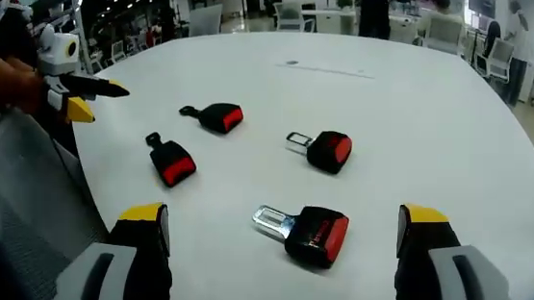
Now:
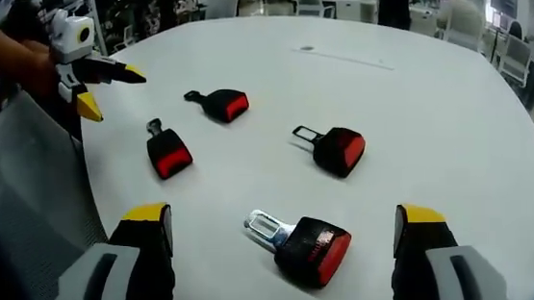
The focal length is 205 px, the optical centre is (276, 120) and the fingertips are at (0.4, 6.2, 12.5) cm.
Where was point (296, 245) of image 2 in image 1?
[302, 232]
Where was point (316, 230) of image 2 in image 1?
[318, 216]
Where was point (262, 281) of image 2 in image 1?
[272, 267]
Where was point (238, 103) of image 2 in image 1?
[233, 115]
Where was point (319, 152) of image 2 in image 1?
[312, 154]
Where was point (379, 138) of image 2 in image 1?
[366, 140]
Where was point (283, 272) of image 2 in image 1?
[292, 257]
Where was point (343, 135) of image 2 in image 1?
[332, 137]
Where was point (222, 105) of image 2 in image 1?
[219, 117]
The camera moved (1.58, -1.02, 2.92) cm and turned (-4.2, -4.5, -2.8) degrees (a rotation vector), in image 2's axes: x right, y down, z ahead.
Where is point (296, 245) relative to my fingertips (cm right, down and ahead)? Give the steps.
Same point in image 1: (302, 232)
Lens distortion: too large to triangulate
Depth by eye: about 13.8 cm
Right of the camera: about 1.6 cm
Down from the camera: about 9.9 cm
Offset = (right, down, depth) - fingertips = (1.6, 9.9, 13.8) - (0.4, 6.2, 12.5) = (1.2, 3.7, 1.3) cm
If I closed now, would that point be between the fingertips? no
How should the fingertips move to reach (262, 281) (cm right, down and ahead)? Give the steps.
Same point in image 1: (272, 267)
Lens distortion: too large to triangulate
Depth by eye: about 13.2 cm
Right of the camera: about -1.2 cm
Down from the camera: about 13.5 cm
Offset = (right, down, depth) - fingertips = (-1.2, 13.5, 13.2) - (0.4, 6.2, 12.5) = (-1.6, 7.3, 0.7) cm
If I closed now, would that point be between the fingertips? no
